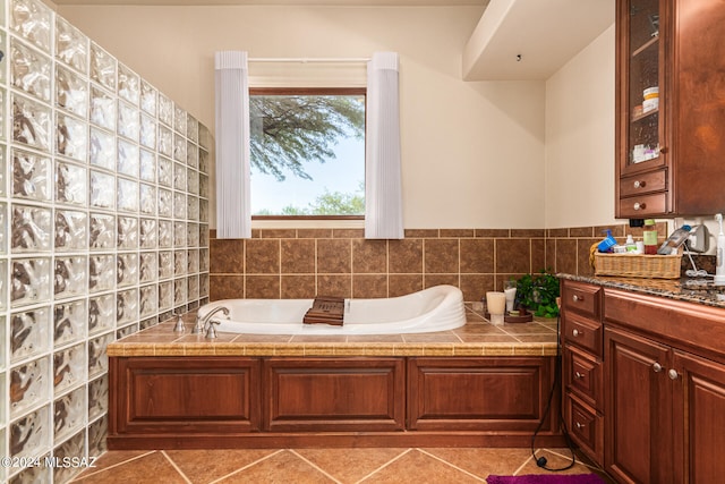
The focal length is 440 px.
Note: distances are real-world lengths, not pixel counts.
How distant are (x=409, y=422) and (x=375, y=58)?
8.27 ft

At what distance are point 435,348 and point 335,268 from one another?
1345 millimetres

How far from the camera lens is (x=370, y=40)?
11.0ft

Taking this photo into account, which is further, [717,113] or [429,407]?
[429,407]

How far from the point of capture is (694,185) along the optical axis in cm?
164

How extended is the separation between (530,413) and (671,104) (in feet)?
4.98

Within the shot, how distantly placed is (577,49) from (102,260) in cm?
305

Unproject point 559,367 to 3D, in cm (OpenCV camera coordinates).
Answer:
(98, 63, 219)

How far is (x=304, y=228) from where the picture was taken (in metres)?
3.35

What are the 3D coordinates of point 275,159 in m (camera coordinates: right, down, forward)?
(-0.67, -0.64, 3.39)

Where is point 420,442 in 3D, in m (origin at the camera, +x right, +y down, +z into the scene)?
(0.29, 1.00, 2.18)

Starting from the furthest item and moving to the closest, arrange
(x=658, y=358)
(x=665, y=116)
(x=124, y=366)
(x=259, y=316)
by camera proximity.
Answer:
1. (x=259, y=316)
2. (x=124, y=366)
3. (x=665, y=116)
4. (x=658, y=358)

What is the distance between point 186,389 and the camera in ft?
7.13

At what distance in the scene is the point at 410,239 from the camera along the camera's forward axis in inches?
133

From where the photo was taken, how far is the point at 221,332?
2383 mm

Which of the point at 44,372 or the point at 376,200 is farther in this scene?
the point at 376,200

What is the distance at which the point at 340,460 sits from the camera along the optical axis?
6.75 ft

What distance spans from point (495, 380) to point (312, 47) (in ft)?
8.80

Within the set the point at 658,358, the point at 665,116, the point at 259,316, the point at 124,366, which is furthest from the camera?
the point at 259,316

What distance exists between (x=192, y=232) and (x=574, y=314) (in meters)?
2.45

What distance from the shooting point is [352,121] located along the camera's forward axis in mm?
3389

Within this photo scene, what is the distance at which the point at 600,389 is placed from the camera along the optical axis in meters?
1.76
